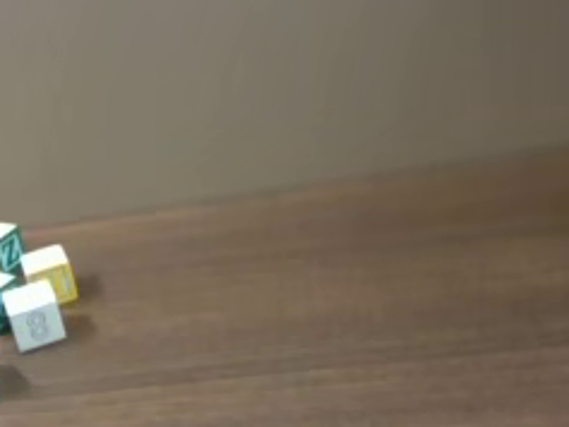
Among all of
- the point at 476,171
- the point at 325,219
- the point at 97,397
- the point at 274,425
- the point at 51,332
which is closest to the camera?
the point at 274,425

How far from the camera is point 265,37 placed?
589 millimetres

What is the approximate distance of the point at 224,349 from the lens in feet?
1.449

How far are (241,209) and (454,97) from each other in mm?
184

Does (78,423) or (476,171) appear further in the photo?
(476,171)

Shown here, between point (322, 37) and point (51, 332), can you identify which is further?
point (322, 37)

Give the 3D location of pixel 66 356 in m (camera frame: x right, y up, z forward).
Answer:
(-0.131, -0.085, 0.450)

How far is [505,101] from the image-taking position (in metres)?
0.637

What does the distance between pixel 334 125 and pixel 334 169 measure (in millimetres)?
37

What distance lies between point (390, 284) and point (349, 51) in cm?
19.9

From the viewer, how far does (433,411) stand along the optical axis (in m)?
0.382

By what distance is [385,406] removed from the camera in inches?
15.20

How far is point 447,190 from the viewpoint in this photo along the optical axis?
0.604 metres

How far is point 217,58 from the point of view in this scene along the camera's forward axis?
591 mm

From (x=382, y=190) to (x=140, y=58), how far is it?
0.689ft

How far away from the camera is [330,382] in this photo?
1.335 ft

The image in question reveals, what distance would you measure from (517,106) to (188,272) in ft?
0.956

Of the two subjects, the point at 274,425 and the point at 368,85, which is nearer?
the point at 274,425

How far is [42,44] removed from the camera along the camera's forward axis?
0.567m

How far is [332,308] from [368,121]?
20.6cm

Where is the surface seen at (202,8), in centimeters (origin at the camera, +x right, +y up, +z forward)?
(-6.2, 15.0, 57.2)

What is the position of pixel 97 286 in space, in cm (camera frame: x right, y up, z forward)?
(-13.0, -5.1, 52.5)

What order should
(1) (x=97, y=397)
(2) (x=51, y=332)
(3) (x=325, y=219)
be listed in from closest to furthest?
(1) (x=97, y=397)
(2) (x=51, y=332)
(3) (x=325, y=219)
